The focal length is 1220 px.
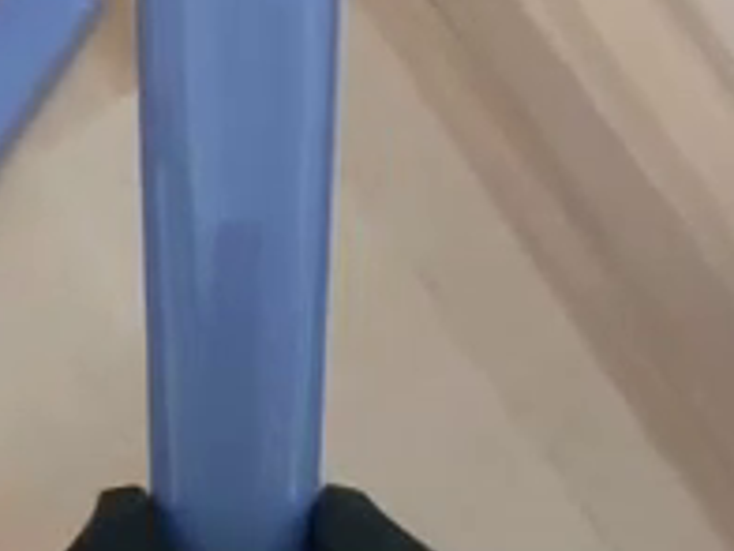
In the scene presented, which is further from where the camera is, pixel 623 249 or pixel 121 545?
pixel 623 249

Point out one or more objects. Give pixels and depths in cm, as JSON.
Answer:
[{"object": "lavender-handled spoon", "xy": [234, 174], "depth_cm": 9.6}]

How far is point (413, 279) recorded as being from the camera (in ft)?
0.752

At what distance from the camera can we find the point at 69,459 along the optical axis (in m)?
0.216

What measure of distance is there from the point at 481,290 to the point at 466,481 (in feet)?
0.115

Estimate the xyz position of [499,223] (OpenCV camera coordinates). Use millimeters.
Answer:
(23, -9, 233)

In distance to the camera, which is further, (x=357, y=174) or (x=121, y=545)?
(x=357, y=174)

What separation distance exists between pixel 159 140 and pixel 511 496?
147mm

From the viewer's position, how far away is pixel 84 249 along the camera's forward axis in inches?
8.68

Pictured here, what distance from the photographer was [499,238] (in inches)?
9.16

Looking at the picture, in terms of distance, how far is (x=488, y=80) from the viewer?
23.6 centimetres

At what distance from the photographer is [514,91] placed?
0.236 metres

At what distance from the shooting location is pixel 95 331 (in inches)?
8.63

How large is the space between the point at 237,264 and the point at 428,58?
14.5 cm

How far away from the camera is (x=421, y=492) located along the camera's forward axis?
0.225m

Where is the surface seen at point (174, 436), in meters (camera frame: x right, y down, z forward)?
(-0.016, 0.013, 0.097)

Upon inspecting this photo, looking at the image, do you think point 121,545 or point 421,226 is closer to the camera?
point 121,545
